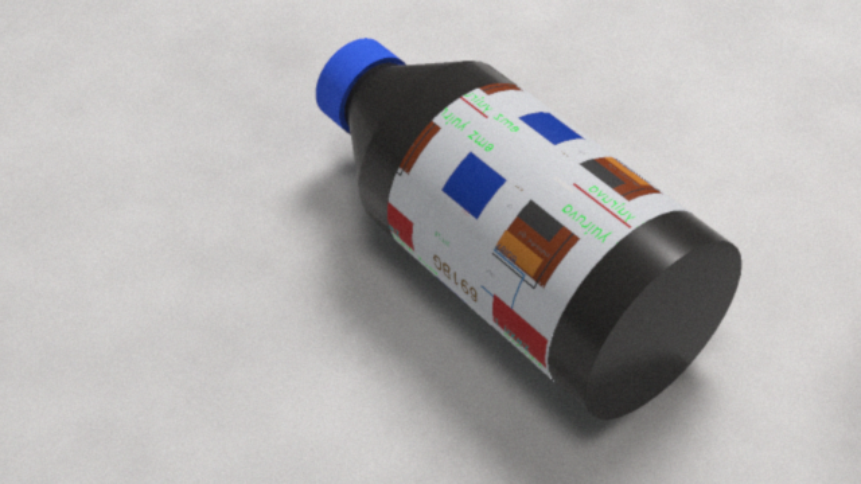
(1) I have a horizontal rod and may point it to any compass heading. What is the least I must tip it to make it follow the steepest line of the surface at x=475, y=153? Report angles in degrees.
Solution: 25
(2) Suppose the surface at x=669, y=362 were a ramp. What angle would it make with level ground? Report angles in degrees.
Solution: 90
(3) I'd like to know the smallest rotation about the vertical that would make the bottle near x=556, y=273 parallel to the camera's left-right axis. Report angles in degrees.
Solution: 50
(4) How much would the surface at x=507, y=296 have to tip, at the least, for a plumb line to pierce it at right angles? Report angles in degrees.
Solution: 75
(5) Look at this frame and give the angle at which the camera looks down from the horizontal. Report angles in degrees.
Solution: 47
